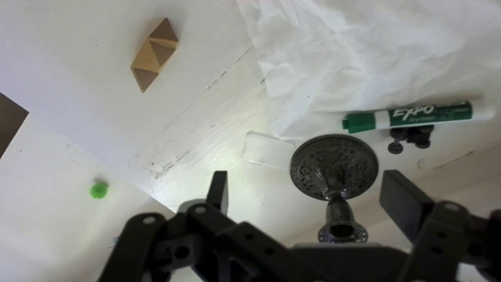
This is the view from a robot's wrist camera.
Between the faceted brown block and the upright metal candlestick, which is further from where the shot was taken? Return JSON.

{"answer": "upright metal candlestick"}

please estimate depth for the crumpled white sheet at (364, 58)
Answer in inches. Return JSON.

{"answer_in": 9.2}

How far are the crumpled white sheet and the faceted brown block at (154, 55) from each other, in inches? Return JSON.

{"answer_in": 6.9}

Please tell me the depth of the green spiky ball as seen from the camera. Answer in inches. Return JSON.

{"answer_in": 30.2}

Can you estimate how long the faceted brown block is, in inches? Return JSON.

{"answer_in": 2.3}

